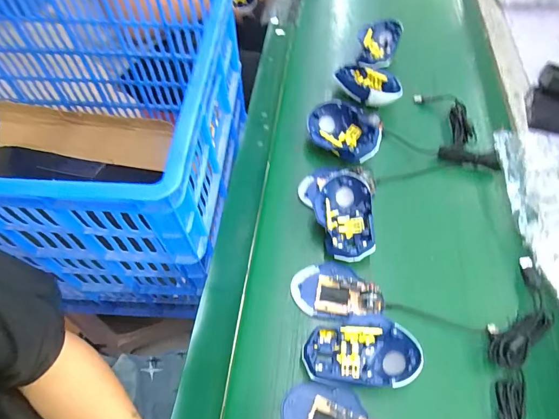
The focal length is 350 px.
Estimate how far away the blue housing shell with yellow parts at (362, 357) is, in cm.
37.5
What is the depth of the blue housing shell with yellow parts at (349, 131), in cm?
54.2
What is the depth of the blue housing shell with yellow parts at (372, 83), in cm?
60.4
